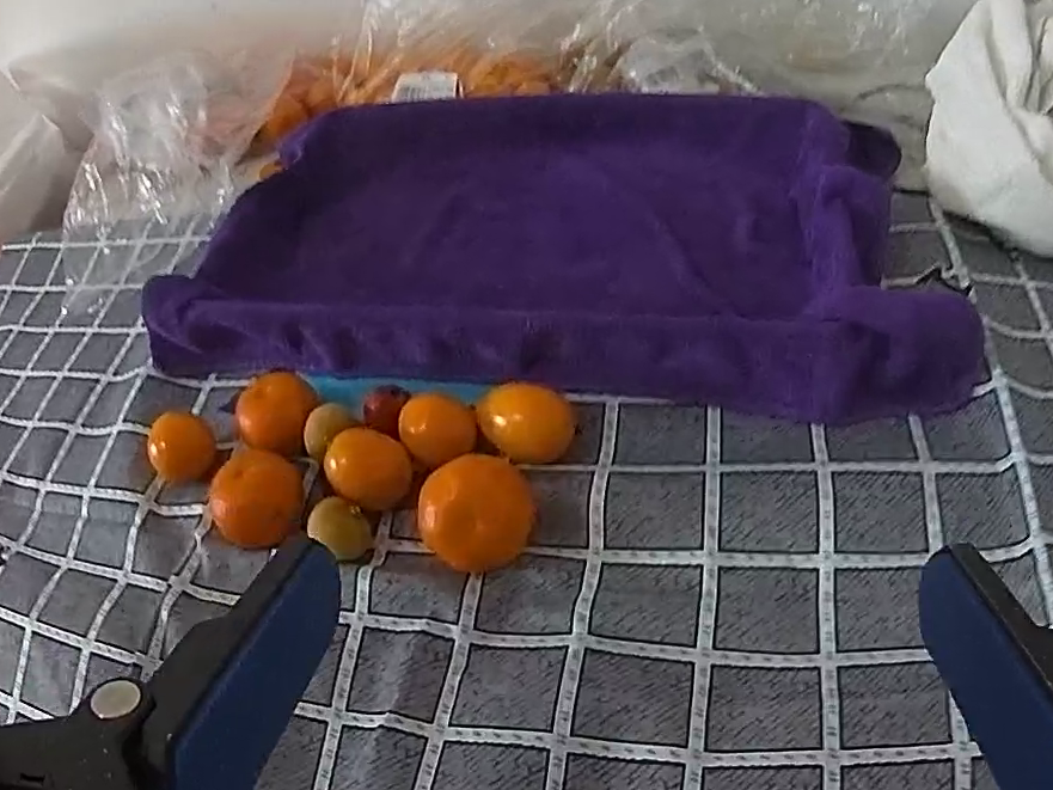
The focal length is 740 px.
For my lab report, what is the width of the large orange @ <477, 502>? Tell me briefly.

Probably around 4.2 cm.

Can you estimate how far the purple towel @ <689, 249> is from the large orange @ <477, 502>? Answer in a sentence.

That's roughly 18.5 cm.

